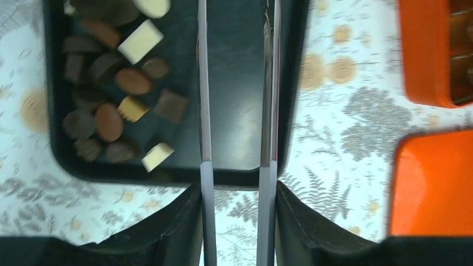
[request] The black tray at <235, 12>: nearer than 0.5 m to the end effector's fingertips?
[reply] Yes.
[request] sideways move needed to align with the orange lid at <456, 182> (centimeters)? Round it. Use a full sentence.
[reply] The left-right offset of the orange lid at <456, 182> with respect to the end effector is 29 cm to the right.
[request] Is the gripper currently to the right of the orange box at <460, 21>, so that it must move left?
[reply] No.
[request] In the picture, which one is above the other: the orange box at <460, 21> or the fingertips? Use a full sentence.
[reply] The orange box at <460, 21> appears above the fingertips in the picture.
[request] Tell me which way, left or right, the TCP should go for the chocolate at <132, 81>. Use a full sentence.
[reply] Horizontally, the chocolate at <132, 81> is offset from the gripper to the left.
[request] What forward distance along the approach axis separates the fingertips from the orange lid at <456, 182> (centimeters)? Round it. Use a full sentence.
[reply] The approach depth from the fingertips to the orange lid at <456, 182> is about 13 cm.
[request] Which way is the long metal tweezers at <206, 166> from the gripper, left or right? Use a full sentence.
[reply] With respect to the fingers, the long metal tweezers at <206, 166> is located on the left.
